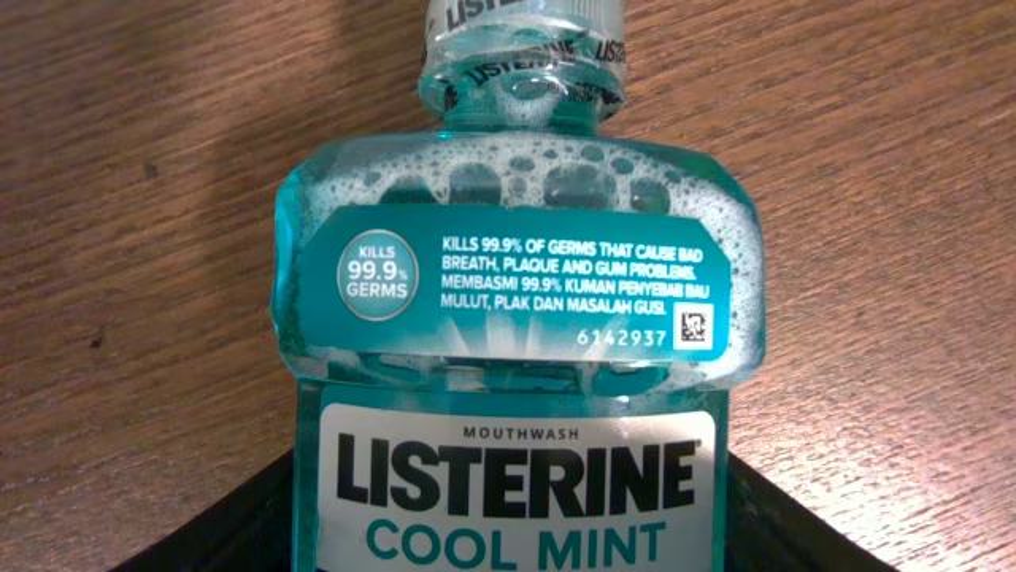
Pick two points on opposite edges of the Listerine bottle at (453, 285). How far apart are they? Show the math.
True size ≈ 6.5 cm
Endpoints: (275, 285), (762, 285)
Size in the image = 762 - 275 = 487 px
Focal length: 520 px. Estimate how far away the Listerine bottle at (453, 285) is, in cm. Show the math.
Depth = focal length · true size / size in the image = 520 · 6.5 / 487 = 6.9 cm
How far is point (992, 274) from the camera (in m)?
0.11
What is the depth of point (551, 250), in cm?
6.4
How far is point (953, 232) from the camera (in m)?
0.11
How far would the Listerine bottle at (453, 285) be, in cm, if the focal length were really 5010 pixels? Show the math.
Depth = focal length · true size / size in the image = 5010 · 6.5 / 487 = 66.9 cm
